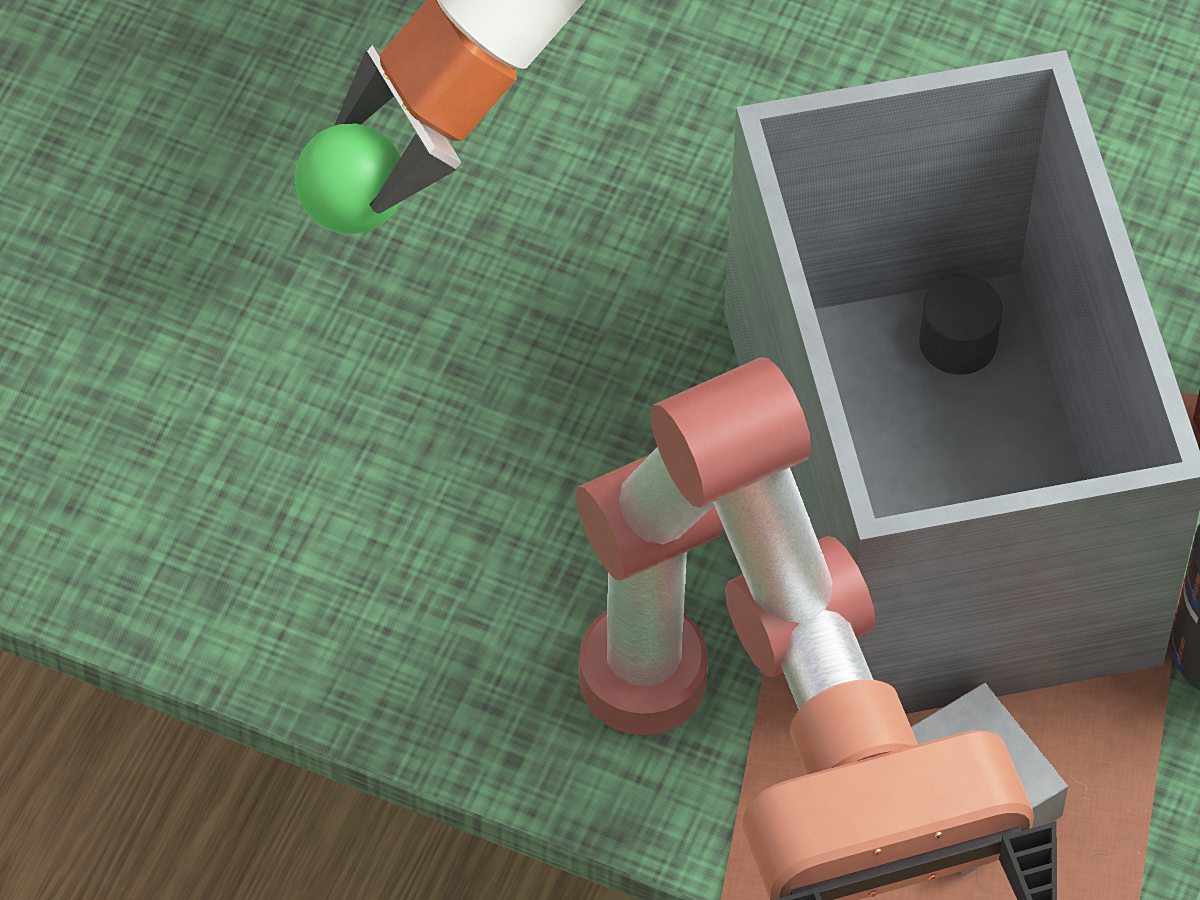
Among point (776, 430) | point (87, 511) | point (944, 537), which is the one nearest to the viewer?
point (776, 430)

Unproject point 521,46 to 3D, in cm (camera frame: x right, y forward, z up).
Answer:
(-4.6, 273.7, 23.8)

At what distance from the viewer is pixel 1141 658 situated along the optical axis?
108.59 inches

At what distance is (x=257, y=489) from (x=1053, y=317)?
49.9cm

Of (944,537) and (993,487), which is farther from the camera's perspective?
(993,487)

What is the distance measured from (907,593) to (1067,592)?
0.103 metres

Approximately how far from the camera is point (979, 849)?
2467 millimetres

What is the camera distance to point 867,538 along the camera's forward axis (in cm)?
256.1

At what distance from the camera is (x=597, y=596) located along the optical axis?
2.796 metres

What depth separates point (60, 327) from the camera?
289.3 centimetres

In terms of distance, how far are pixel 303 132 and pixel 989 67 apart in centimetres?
48.5

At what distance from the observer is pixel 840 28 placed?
118.88 inches

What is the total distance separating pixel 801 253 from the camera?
2.841 meters

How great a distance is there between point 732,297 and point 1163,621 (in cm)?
34.3

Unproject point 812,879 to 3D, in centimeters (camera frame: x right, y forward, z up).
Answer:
(11.2, 244.9, -22.7)

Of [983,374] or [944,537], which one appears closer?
[944,537]

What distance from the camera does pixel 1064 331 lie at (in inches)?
111.08
